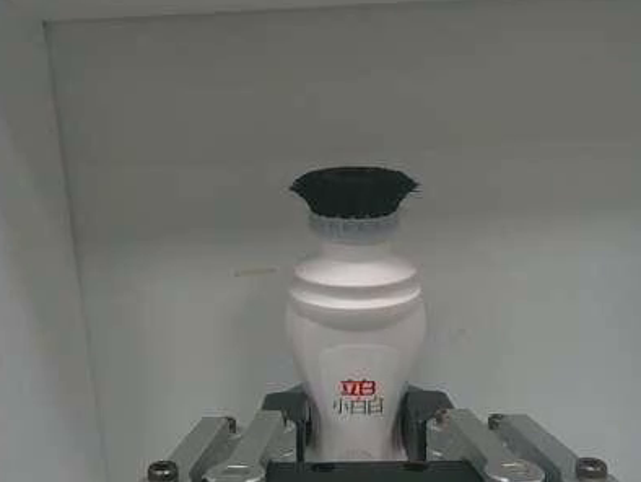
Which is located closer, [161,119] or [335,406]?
[335,406]

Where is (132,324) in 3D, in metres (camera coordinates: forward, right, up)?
(0.241, -0.070, -0.032)

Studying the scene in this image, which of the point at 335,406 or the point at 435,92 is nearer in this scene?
the point at 335,406

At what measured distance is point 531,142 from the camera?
247mm

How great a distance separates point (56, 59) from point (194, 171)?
0.060 m

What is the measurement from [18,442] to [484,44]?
0.659 feet

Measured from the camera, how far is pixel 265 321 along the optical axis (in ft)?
0.808

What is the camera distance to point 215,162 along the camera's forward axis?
23.6 centimetres

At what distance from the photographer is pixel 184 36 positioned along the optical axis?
228mm

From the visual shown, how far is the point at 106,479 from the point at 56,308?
3.06 inches

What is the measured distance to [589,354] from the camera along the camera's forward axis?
262 mm

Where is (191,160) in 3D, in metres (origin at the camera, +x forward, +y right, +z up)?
(0.235, -0.047, 0.029)

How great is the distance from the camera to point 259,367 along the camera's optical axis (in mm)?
249

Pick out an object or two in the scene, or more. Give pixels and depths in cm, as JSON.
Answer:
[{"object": "white bottle", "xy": [355, 326], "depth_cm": 18.5}]

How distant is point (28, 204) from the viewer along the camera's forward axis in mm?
193

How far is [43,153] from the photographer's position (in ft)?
0.692

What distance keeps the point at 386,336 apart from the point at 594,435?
13.6 centimetres

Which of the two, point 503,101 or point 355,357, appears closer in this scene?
point 355,357
